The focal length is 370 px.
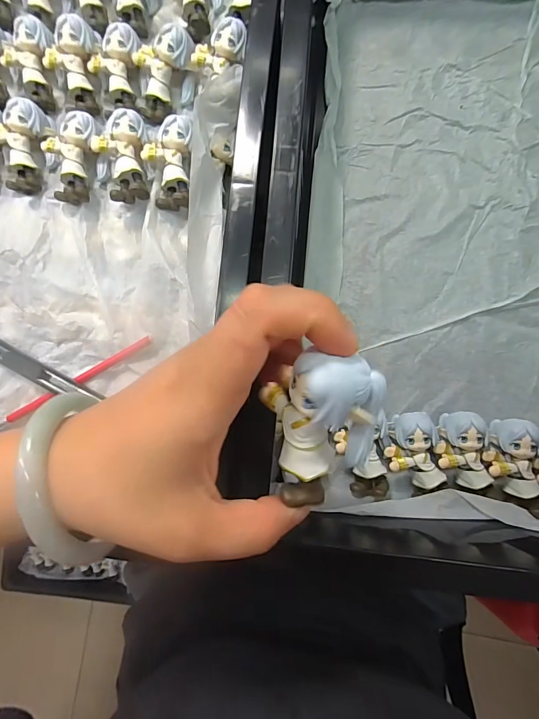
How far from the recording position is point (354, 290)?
28.6 cm

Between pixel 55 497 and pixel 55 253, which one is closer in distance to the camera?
pixel 55 497

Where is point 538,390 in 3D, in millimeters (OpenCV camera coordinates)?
(196, 23, 267)

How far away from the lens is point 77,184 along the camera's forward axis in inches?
10.39

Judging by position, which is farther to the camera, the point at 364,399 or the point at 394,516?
the point at 394,516

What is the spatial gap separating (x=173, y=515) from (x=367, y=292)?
0.224 m

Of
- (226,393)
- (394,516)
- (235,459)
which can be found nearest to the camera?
(226,393)

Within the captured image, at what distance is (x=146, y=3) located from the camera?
288 mm

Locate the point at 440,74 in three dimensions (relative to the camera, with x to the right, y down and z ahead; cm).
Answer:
(13.5, -22.5, 29.0)

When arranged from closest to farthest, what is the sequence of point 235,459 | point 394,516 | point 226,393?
point 226,393
point 235,459
point 394,516

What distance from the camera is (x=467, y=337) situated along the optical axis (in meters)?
0.276

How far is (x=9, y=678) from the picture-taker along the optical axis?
1068 mm

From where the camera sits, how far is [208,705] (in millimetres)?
190

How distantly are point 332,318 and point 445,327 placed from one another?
203mm

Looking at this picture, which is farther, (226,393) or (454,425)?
(454,425)

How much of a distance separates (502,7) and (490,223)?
172 mm

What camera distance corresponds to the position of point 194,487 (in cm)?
12.2

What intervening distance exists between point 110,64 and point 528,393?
38.8cm

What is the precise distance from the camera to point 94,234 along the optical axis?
0.912 feet

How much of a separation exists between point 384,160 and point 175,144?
161 millimetres

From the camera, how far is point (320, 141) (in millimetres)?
290

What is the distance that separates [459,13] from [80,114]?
30.4 centimetres

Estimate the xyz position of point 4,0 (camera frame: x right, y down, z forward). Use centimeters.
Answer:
(-20.5, -27.7, 28.3)
